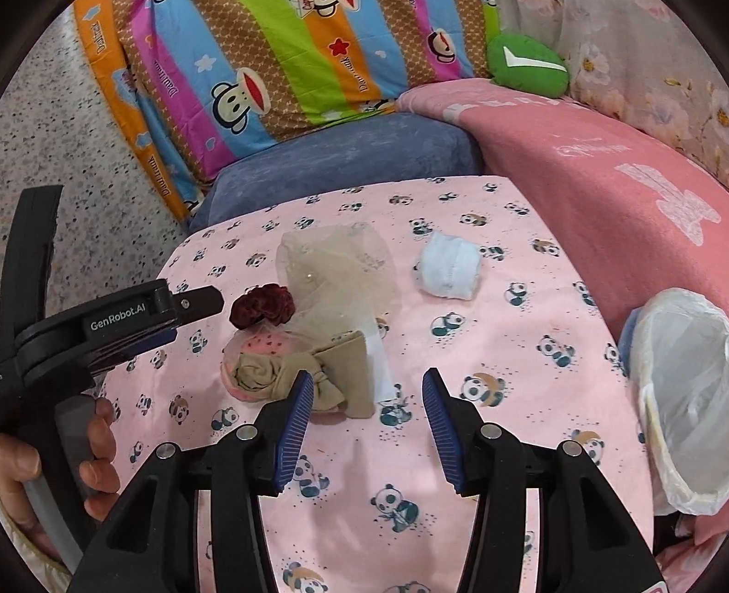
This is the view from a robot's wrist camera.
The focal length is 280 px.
the point at (387, 124) z distance from camera	794 mm
measured distance the point at (398, 179) to the point at (387, 124)	294 mm
camera-to-point at (209, 390) distance	256 mm
camera proximity the point at (398, 179) vs the point at (240, 369)	The point at (240, 369)
